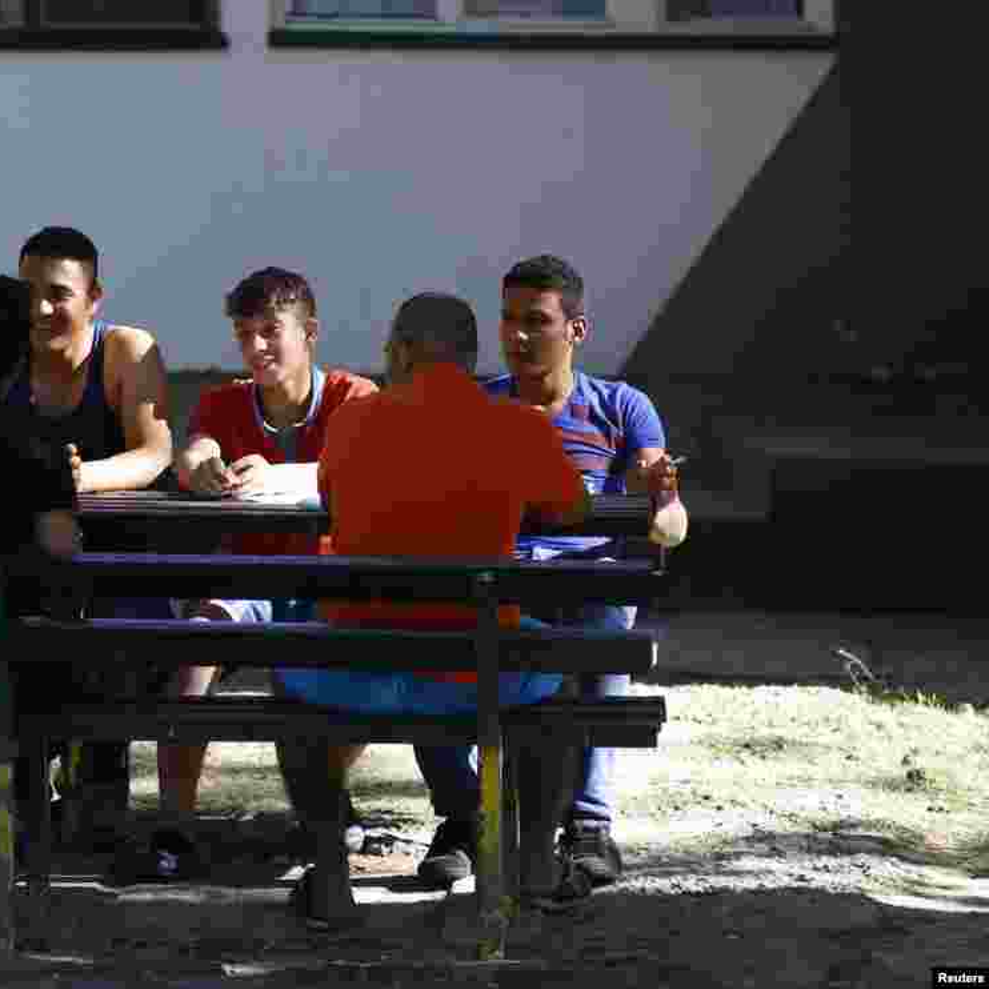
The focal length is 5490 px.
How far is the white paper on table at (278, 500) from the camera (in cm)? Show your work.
Endpoints: (237, 496), (321, 502)
Real size ~ 19.0 cm
Apparent size = sqrt((321 - 237)**2 + (502 - 496)**2) = 84 px
Distance from the camera = focal length * real size / apparent size = 5490 * 19.0 / 84 = 1241.8 cm
